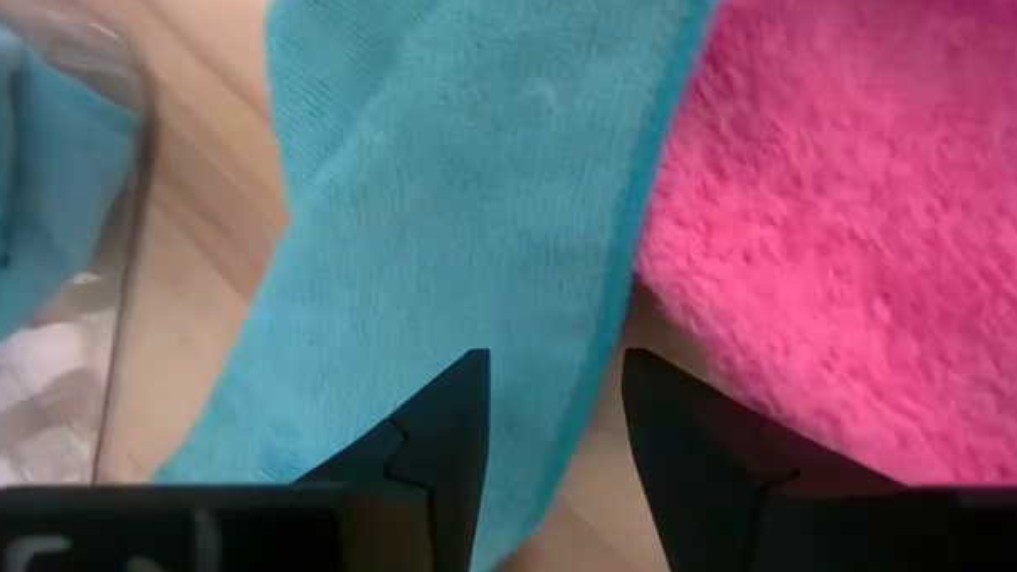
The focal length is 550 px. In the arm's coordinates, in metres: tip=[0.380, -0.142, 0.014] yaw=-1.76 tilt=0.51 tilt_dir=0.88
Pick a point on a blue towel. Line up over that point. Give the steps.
Blue towel: pixel (478, 84)
Spot straight below the gripper: (578, 357)
Offset right in the image ≈ -0.021 m
Offset up in the image ≈ 0.057 m
Image right, in the arm's axes = (cos(yaw), sin(yaw)) = (cos(-1.76), sin(-1.76)) = (-0.188, -0.982)
Image up, in the arm's axes = (-sin(yaw), cos(yaw)) = (0.982, -0.188)
Move = offset right · image right + offset up · image up = -0.021 · (-0.188, -0.982) + 0.057 · (0.982, -0.188) = (0.060, 0.010) m
Target = tip + move = (0.380, -0.142) + (0.060, 0.010) = (0.440, -0.132) m
Distance to move = √(0.060² + 0.010²) = 0.061 m
Lined up already (within 0.02 m)? 0.061 ≥ 0.02, so no
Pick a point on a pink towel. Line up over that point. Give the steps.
Pink towel: pixel (848, 248)
Spot straight below the gripper: (578, 357)
Offset right in the image ≈ 0.047 m
Offset up in the image ≈ 0.025 m
Image right, in the arm's axes = (cos(yaw), sin(yaw)) = (cos(-1.76), sin(-1.76)) = (-0.188, -0.982)
Image up, in the arm's axes = (-sin(yaw), cos(yaw)) = (0.982, -0.188)
Move = offset right · image right + offset up · image up = 0.047 · (-0.188, -0.982) + 0.025 · (0.982, -0.188) = (0.016, -0.051) m
Target = tip + move = (0.380, -0.142) + (0.016, -0.051) = (0.396, -0.193) m
Distance to move = √(0.016² + (-0.051)²) = 0.053 m
Lined up already (within 0.02 m)? 0.053 ≥ 0.02, so no
